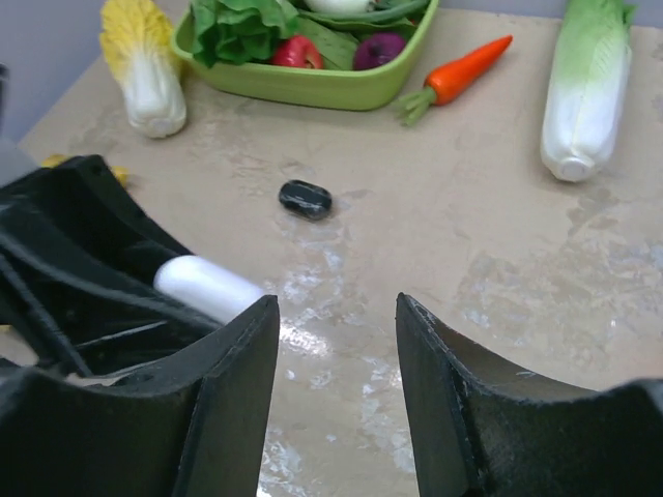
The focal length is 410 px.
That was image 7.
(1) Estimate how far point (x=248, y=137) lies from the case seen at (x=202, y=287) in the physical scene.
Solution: 16.1 inches
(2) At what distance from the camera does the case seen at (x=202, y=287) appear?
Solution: 7.9 inches
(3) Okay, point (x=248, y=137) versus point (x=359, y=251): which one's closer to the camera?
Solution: point (x=359, y=251)
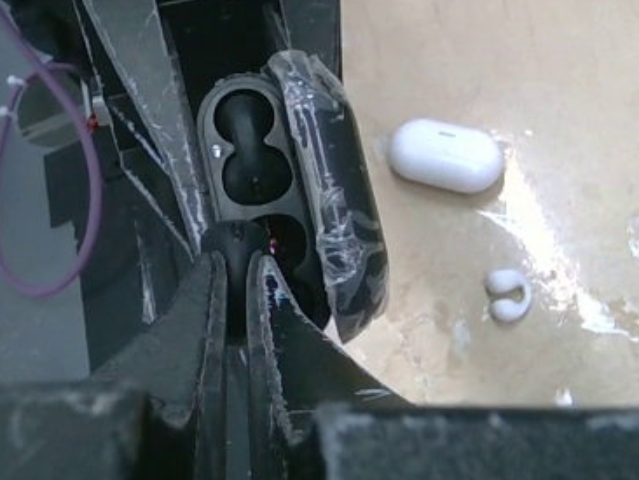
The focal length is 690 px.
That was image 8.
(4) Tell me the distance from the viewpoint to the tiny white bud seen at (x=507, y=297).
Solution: 15.3 inches
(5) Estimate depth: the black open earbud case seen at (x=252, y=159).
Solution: 6.3 inches
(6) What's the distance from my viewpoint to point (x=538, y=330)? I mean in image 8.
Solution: 15.0 inches
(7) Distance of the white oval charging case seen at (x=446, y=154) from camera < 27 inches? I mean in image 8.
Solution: yes
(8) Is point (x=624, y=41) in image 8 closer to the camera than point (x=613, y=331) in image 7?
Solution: no
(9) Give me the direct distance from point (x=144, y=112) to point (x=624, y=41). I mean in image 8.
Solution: 14.3 inches
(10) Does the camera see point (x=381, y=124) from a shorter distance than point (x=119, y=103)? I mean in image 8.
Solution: no
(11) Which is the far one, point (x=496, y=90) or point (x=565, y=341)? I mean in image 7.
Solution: point (x=496, y=90)
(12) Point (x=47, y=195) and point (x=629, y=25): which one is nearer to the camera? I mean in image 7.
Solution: point (x=47, y=195)
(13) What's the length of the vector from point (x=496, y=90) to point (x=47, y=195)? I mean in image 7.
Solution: 20.4 inches
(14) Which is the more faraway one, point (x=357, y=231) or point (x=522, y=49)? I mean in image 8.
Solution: point (x=522, y=49)
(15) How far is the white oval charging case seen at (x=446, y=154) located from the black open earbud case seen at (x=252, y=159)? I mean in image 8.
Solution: 10.3 inches
